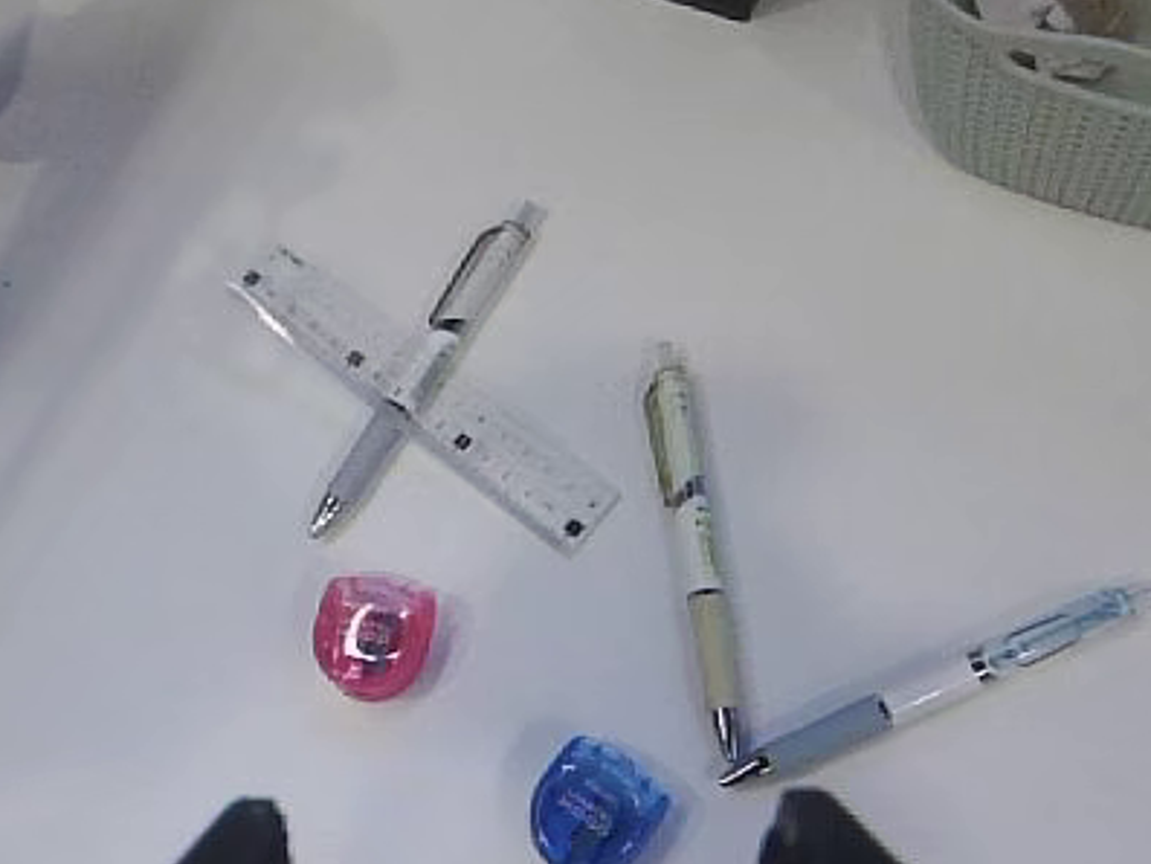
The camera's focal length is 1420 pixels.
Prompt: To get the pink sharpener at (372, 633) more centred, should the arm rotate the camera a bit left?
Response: yes

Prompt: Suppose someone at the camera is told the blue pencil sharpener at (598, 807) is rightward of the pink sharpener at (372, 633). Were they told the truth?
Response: yes

